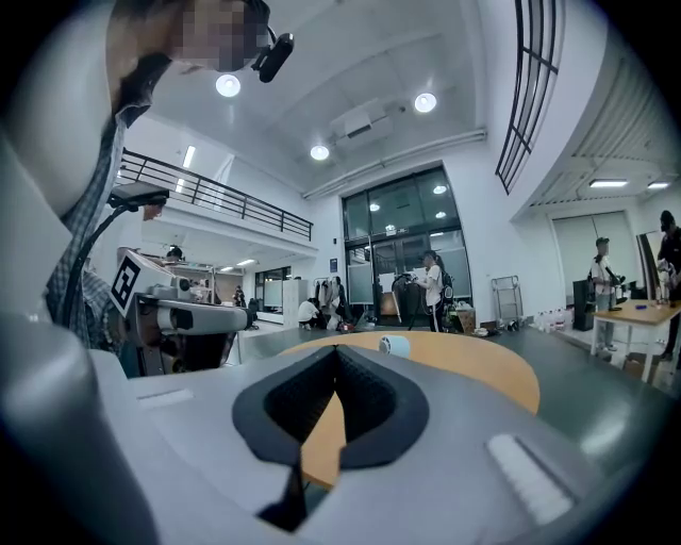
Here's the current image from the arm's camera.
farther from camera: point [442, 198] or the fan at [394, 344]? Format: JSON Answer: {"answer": "point [442, 198]"}
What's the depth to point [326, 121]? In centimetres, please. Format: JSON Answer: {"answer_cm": 210.1}
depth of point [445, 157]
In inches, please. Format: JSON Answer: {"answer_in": 87.2}
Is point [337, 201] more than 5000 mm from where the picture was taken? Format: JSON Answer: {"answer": false}
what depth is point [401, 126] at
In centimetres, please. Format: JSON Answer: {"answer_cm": 237.5}
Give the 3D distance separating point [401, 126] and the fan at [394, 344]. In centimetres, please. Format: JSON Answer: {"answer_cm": 376.5}
